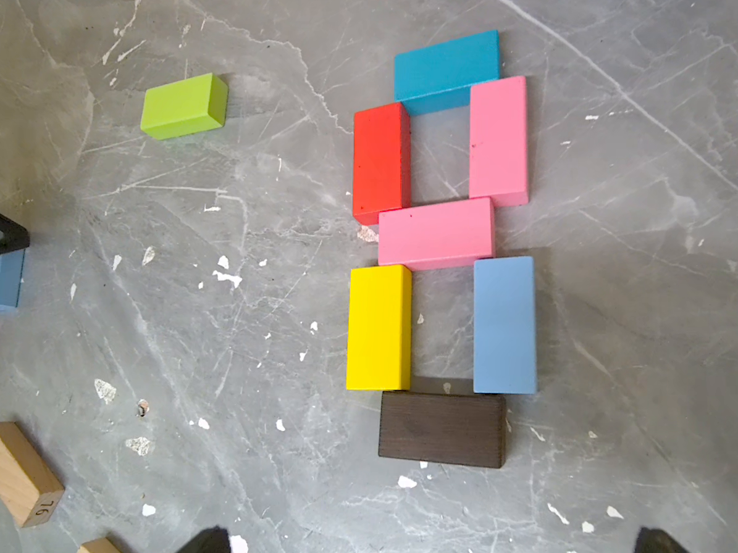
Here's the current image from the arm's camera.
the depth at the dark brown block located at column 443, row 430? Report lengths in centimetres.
18.6
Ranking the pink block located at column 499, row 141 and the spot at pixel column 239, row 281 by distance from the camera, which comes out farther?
spot at pixel column 239, row 281
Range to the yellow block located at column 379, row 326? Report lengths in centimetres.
21.1
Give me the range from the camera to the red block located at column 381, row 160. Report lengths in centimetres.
23.5
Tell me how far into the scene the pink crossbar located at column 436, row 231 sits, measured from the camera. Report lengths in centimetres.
21.2
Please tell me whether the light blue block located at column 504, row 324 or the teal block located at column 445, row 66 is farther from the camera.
teal block
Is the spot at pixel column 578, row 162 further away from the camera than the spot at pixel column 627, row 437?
yes
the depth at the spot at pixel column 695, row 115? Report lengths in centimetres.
18.8
